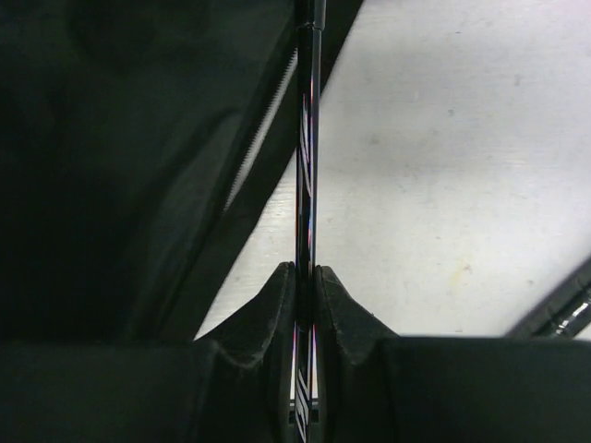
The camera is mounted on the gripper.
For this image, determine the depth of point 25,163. Point 25,163 sits about 9.1 in away.
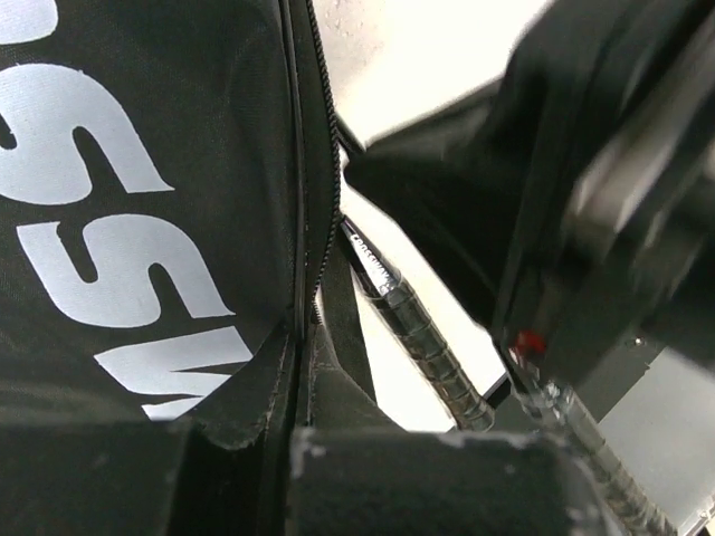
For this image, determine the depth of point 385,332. Point 385,332 sits about 12.2 in away.
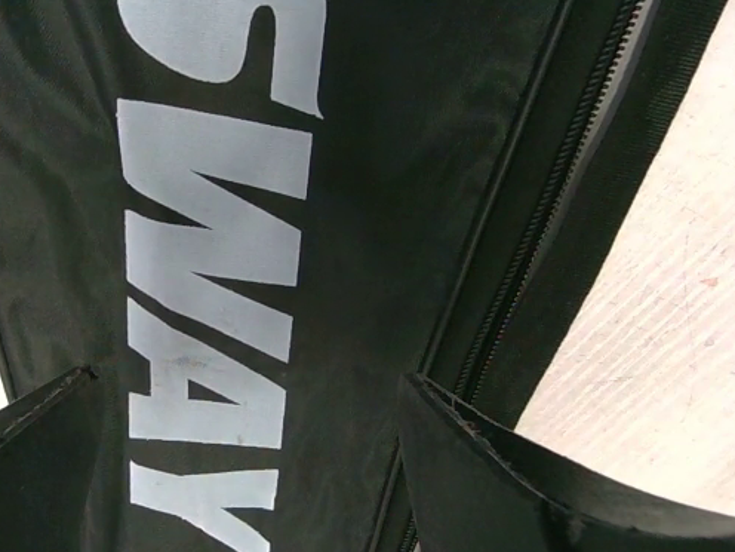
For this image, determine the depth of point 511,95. Point 511,95 sits about 6.4 in away.
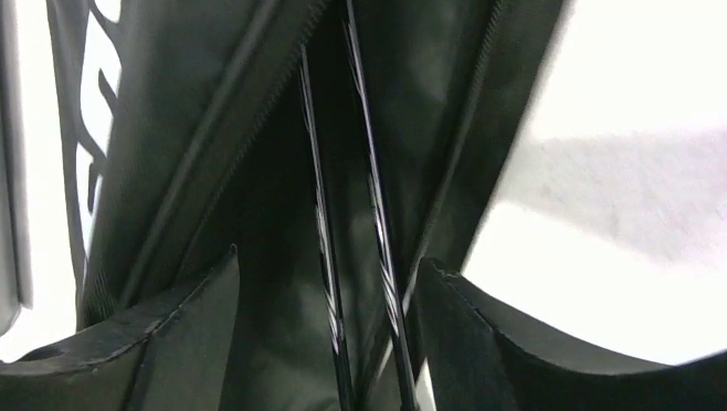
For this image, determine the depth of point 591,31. Point 591,31 sits about 5.8 in away.
